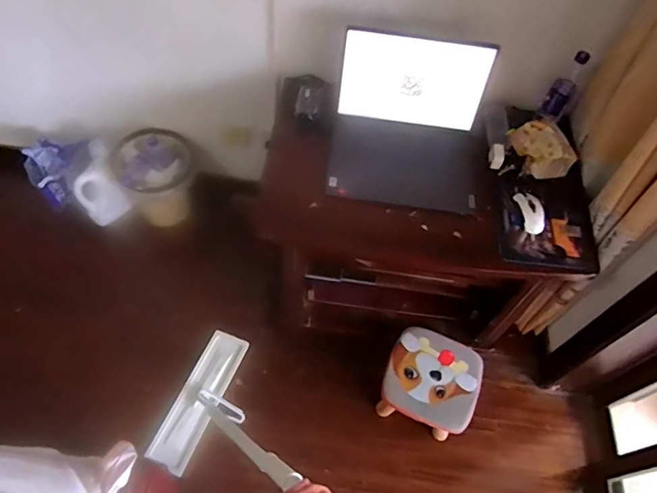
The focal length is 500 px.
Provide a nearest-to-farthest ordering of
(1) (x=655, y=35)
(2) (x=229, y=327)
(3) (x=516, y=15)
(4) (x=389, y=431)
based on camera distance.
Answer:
(1) (x=655, y=35) → (3) (x=516, y=15) → (4) (x=389, y=431) → (2) (x=229, y=327)

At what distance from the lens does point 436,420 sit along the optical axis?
134.3cm

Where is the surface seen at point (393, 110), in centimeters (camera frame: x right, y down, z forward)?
(16.1, -33.6, 124.2)

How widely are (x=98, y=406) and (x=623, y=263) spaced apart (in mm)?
1531

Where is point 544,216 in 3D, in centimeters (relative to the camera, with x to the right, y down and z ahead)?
(48.6, -6.7, 112.8)

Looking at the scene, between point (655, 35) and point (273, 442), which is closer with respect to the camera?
point (655, 35)

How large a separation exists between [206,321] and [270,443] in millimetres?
405

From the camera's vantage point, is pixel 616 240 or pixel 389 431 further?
pixel 389 431

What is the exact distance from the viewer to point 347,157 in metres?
1.257

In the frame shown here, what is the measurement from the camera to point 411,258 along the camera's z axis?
1258mm

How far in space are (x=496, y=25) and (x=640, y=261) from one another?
62.4 centimetres

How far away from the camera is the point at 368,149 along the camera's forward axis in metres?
1.264

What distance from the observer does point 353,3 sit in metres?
1.161

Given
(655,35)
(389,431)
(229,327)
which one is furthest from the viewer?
(229,327)

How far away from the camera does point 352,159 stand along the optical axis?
125.9 centimetres

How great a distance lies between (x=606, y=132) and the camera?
1123 mm

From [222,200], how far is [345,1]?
0.712 m

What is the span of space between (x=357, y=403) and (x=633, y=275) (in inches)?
30.26

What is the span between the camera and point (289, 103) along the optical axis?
1296 mm

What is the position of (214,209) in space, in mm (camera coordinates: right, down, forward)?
(-366, -118, 1606)

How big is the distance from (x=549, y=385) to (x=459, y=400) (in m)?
0.360

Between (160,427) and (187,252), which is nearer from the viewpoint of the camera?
(160,427)

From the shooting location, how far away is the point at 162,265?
166.3 cm
